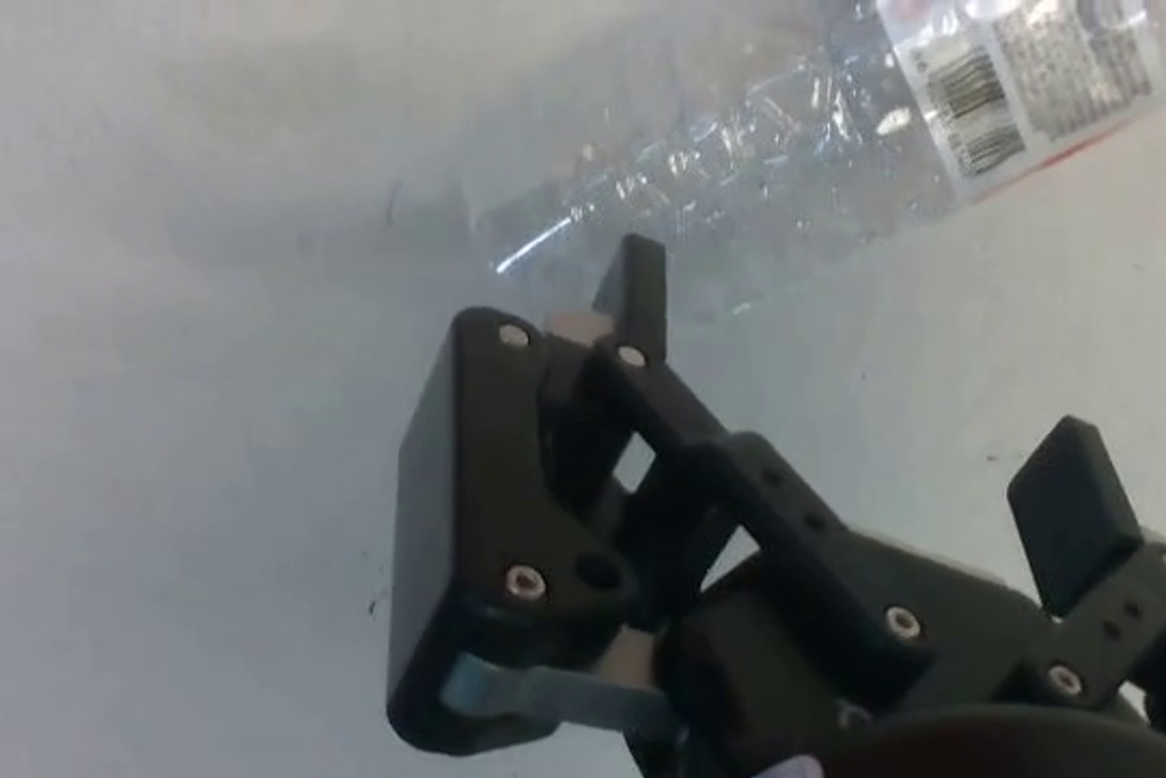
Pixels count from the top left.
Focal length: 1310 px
A cursor meant for the barcode was placed on the bottle at (759, 134) by mistake. Which direction, as seen in this photo, corrects it: left or right?
Answer:
right
After a left-right mirror of this image, would the barcode sit in the left or right half?
Answer:
left
